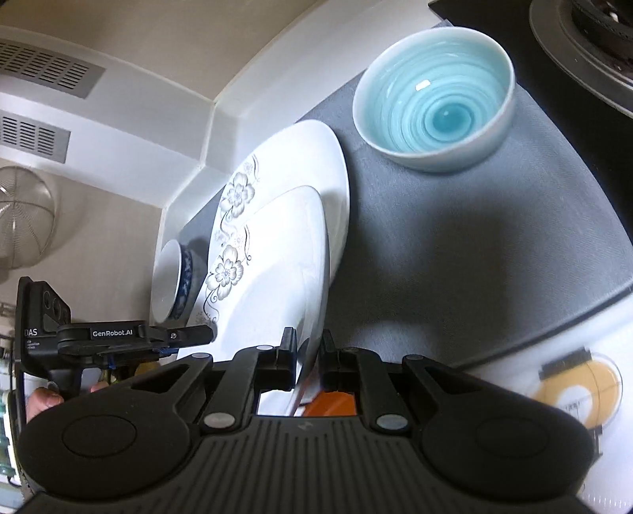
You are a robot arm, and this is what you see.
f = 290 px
Input: Please give distance of pixel (443, 185) from pixel (520, 76).
Options: 2.1 inches | 4.5 inches | 0.9 inches | 10.0 inches
Output: 4.5 inches
Input: From this vantage point, how far off is pixel (397, 65)?
Options: 7.4 inches | 3.8 inches
Output: 7.4 inches
Input: Is pixel (505, 191) further away from the camera than pixel (381, 60)?
Options: Yes | No
Output: No
Input: How much more remote from the camera is pixel (116, 108) than pixel (443, 185)?
Options: 7.2 inches | 4.8 inches
Output: 4.8 inches
